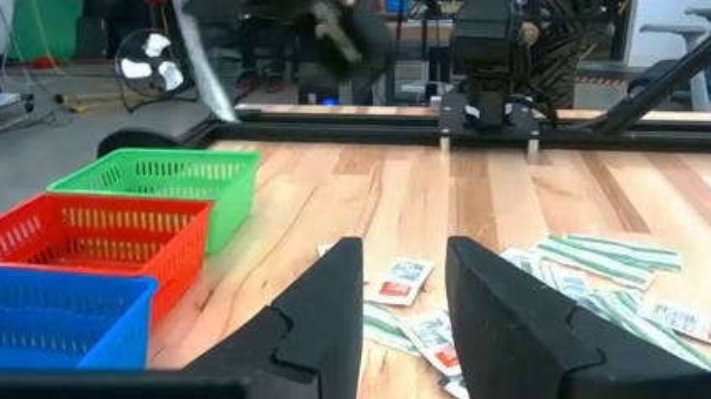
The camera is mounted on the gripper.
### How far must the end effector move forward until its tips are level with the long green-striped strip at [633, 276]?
About 25.3 cm

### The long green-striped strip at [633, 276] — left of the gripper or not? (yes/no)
No

